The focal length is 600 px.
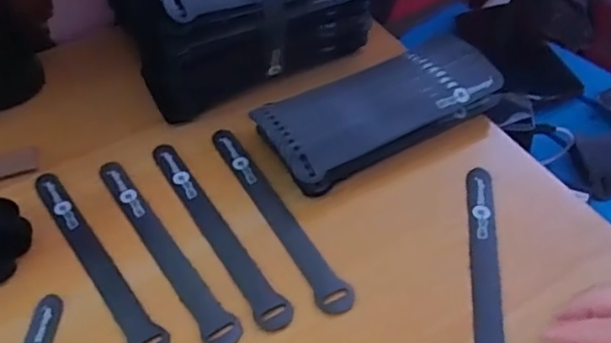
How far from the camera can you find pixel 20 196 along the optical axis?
19.78 inches

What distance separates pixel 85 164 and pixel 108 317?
0.532 feet

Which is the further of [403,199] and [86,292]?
[403,199]

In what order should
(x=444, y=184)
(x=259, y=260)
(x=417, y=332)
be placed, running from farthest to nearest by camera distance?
(x=444, y=184) > (x=259, y=260) > (x=417, y=332)

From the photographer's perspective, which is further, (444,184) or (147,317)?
(444,184)

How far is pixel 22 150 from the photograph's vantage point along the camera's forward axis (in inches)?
21.49

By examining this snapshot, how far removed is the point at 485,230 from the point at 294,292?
6.05 inches

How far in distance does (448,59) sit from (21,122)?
0.41 metres

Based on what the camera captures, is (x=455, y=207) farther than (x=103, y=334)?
Yes

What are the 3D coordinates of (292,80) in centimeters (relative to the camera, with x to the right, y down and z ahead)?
(-1.3, -9.1, 59.5)

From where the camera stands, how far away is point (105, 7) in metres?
0.68

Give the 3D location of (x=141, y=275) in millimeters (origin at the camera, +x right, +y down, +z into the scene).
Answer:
(-122, 77, 445)

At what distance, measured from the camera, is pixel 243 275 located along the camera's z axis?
0.44 meters

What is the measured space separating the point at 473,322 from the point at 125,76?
1.389 feet

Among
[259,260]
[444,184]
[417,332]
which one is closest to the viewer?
[417,332]

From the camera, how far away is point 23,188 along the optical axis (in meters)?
0.51

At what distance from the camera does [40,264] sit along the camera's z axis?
45.6 cm

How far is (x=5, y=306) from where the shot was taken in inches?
17.09

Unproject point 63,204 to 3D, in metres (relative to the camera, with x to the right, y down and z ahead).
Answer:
(-0.202, 0.028, 0.498)

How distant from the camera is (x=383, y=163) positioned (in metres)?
0.52

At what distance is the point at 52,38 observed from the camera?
2.225ft

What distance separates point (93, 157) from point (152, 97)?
92 millimetres

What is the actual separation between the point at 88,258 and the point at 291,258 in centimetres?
15.7
